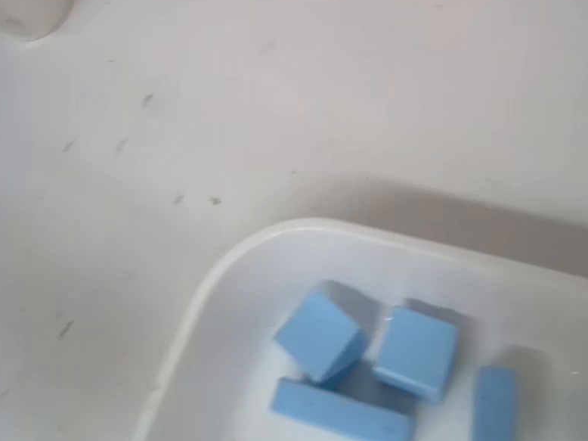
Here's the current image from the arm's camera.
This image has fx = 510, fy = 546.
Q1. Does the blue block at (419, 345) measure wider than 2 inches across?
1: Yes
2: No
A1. 2

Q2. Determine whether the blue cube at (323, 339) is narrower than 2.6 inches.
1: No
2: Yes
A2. 2

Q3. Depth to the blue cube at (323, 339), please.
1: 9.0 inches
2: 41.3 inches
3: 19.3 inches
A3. 1

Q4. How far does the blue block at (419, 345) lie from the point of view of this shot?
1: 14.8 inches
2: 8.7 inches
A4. 2

